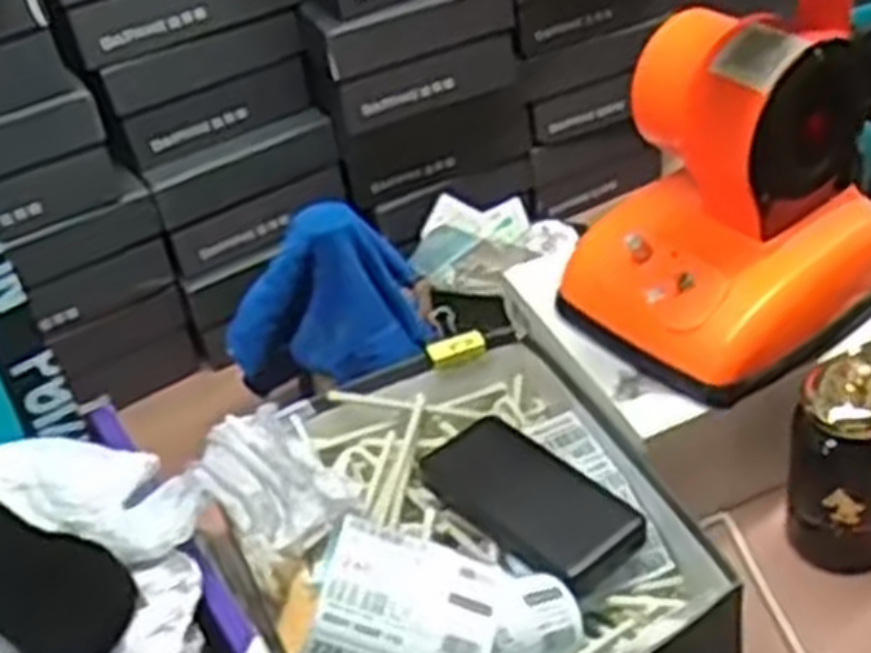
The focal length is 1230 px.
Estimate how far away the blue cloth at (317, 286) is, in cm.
92.0
